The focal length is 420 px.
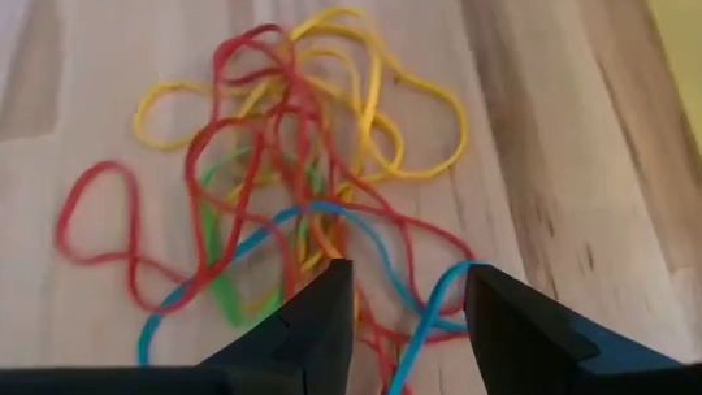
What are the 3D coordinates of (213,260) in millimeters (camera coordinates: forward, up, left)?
(156, -23, 50)

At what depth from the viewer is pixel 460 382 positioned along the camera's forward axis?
0.423 ft

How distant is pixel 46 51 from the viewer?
0.205m

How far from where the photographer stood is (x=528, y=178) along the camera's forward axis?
0.144m

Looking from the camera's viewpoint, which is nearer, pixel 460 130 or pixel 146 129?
pixel 460 130

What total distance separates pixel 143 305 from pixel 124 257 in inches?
0.85

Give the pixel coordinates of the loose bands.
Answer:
(276, 137)

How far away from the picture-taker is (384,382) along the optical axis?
0.132 m

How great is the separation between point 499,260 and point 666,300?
0.169 ft

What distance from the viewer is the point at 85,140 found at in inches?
7.28

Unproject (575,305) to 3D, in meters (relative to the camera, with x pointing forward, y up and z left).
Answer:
(0.129, -0.035, -0.071)

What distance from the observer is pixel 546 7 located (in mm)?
162

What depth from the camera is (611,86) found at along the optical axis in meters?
0.147

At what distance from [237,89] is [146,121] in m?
0.042

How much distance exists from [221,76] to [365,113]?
66 mm

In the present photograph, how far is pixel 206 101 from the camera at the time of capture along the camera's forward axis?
0.586 ft

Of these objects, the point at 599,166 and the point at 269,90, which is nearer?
the point at 599,166
